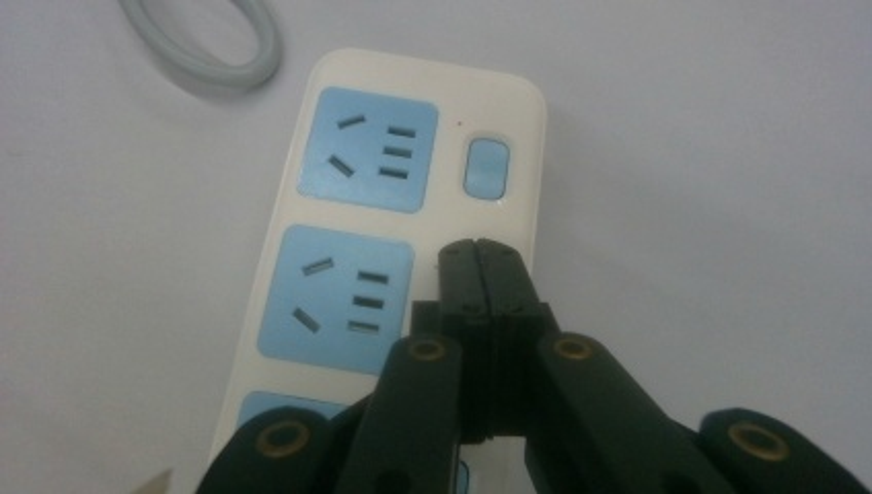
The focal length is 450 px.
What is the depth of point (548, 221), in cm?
15.3
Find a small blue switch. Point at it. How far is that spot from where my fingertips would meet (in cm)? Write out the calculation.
Where the fingertips would meet: pixel (470, 272), depth ≈ 11.2 cm
Small blue switch: pixel (488, 167), depth ≈ 12.5 cm
Forward = object depth - fingertip depth = 12.5 - 11.2 = 1.3 cm
Right of the fingertips ≈ 0.6 cm
Down from the fingertips ≈ -2.9 cm
Total distance = sqrt(forward^2 + right^2 + down^2) = sqrt(1.3^2 + 0.6^2 + (-2.9)^2) = 3.2 cm
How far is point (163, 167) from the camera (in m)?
0.150
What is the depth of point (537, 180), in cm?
12.6
